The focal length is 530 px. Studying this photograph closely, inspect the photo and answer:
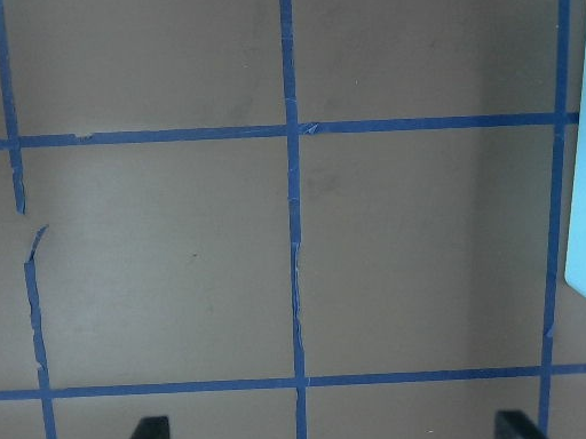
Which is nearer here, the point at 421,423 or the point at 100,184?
the point at 100,184

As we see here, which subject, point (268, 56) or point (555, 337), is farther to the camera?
point (555, 337)

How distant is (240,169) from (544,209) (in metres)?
0.28

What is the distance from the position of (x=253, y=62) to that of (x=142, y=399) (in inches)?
13.20

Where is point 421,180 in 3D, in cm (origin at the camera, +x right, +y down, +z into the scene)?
(11.7, -3.6, 48.0)

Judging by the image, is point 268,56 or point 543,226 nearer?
point 268,56

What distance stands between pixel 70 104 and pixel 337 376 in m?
0.35

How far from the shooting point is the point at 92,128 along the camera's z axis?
0.47m

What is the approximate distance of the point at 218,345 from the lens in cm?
50.3

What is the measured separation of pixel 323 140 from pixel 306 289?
0.14m

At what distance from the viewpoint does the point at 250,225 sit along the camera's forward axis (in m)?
0.48

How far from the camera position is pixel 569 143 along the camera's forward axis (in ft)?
1.56

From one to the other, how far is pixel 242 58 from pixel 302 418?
345mm

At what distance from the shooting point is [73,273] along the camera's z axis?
1.607ft

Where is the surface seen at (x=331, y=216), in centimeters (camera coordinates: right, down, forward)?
(3.5, -0.3, 48.4)

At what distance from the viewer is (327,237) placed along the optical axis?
48.7cm

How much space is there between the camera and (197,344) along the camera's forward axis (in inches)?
19.81

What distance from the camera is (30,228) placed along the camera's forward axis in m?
0.48

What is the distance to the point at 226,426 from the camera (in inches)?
20.39

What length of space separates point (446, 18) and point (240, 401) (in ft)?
1.31

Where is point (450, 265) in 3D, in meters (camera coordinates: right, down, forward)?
(0.147, 0.043, 0.494)
